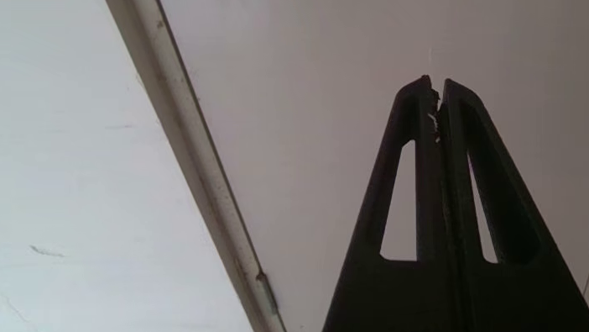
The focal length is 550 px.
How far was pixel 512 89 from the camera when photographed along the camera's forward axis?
576 mm

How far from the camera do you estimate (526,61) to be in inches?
21.54

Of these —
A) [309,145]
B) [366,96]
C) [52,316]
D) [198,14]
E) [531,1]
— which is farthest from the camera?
[52,316]

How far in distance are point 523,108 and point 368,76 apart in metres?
0.185

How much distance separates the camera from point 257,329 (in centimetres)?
93.8

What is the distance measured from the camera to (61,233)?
2.567 ft

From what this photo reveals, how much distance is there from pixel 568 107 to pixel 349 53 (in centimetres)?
26.3

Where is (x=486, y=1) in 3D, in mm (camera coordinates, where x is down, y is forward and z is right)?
(-162, 504, 188)

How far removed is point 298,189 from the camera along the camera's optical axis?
0.723m

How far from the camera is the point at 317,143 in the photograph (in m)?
0.661

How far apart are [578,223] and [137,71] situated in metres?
0.604

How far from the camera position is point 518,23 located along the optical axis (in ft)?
1.694

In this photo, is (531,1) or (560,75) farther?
(560,75)

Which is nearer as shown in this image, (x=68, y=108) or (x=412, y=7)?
(x=412, y=7)

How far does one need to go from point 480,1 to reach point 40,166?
1.744ft

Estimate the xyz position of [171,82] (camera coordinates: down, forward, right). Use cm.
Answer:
(-9.2, 61.9, -13.1)

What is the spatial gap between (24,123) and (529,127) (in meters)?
0.566

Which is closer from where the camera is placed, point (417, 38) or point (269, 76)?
point (417, 38)

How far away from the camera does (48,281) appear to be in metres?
0.869

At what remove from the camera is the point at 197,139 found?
0.677 metres

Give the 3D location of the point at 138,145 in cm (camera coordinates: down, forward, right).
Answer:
(-2.5, 65.0, -17.2)

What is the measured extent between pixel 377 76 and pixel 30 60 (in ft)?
1.138

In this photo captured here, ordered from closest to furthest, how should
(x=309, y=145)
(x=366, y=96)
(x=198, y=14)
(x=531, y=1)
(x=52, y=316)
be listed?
(x=531, y=1)
(x=198, y=14)
(x=366, y=96)
(x=309, y=145)
(x=52, y=316)
